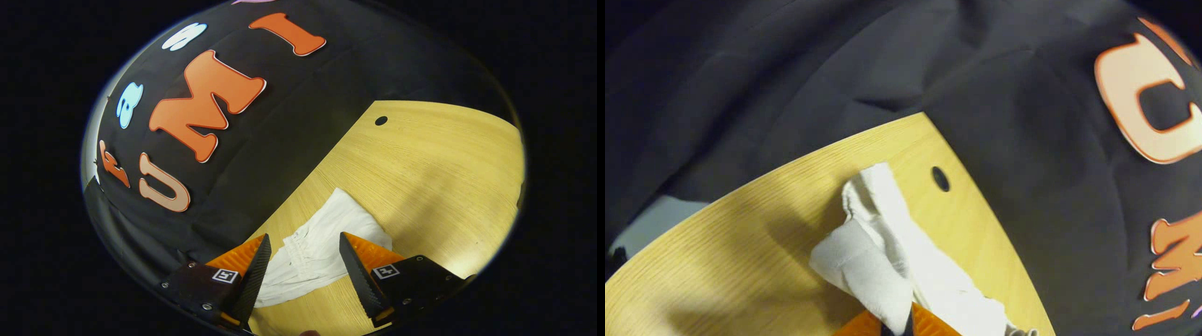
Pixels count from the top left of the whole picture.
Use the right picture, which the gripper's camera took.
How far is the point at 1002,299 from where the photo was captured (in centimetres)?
38.2

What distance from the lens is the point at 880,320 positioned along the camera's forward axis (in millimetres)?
92

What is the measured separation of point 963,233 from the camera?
0.403m

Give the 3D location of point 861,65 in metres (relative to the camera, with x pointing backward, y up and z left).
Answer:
(-0.381, 0.219, 0.073)

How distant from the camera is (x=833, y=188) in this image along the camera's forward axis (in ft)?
0.794

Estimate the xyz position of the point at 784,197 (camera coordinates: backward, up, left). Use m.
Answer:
(-0.192, -0.028, 0.111)

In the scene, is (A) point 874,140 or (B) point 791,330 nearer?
(B) point 791,330

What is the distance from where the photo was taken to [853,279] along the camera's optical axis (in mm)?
112

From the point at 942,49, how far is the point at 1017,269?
25.61 inches

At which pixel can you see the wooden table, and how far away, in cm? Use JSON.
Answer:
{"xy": [725, 283], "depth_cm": 10.7}

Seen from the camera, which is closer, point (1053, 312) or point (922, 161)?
point (922, 161)

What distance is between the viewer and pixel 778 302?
0.127 meters

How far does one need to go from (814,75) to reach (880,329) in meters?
0.441

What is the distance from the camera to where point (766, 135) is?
0.454 m

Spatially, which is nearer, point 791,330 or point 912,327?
point 912,327

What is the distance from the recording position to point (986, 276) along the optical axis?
383 mm

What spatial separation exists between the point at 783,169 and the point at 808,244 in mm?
89

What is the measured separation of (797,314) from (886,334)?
10.3 centimetres
